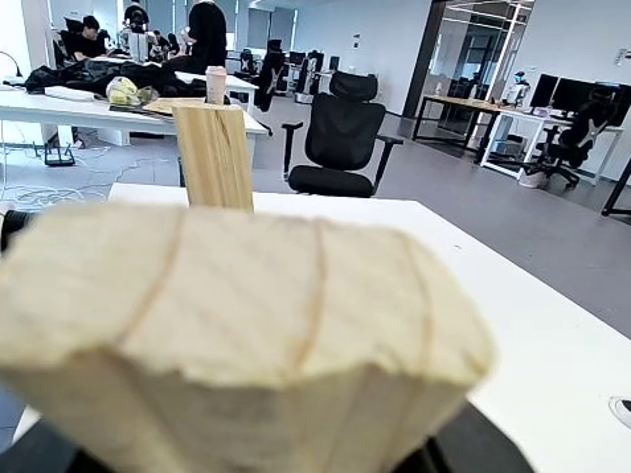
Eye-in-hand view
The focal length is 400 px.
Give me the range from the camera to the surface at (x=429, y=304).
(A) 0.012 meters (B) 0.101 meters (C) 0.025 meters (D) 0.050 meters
(D)
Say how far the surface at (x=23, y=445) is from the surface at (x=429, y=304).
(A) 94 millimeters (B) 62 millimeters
(B)
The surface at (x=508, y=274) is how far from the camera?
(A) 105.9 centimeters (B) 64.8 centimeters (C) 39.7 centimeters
(B)
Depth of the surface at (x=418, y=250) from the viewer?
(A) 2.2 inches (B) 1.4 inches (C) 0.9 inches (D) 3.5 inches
(A)
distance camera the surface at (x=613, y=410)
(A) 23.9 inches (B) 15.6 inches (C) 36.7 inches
(B)
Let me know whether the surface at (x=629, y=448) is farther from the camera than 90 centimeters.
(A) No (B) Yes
(A)
